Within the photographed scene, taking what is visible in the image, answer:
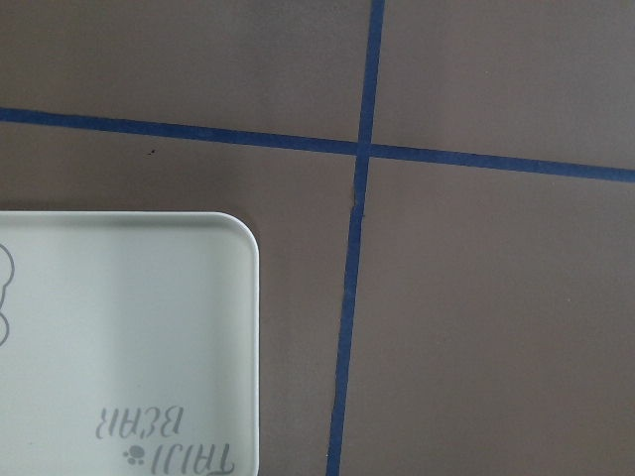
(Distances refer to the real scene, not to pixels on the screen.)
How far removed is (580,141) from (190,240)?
12.28 inches

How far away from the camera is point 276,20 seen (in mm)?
343

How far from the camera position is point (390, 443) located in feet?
1.187

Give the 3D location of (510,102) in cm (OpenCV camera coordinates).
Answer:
(14.9, -10.4, 35.5)

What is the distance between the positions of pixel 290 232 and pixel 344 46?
0.482 feet

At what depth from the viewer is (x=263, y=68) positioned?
344 millimetres

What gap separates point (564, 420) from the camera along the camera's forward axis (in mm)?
369

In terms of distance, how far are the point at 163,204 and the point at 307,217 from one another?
0.108 meters

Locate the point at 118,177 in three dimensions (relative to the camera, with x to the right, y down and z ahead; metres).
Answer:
(-0.149, -0.044, 0.342)

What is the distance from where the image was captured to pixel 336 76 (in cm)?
34.7

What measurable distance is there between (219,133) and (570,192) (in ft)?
0.906

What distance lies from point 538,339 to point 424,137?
185 mm

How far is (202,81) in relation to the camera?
342 mm

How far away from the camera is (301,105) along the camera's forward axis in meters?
0.347

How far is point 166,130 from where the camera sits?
1.122 feet

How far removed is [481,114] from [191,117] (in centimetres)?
22.1

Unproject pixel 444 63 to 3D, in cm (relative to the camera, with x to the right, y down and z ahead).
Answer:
(9.7, -13.2, 35.1)

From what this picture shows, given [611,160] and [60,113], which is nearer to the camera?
[60,113]

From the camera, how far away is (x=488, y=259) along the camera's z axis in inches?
14.17
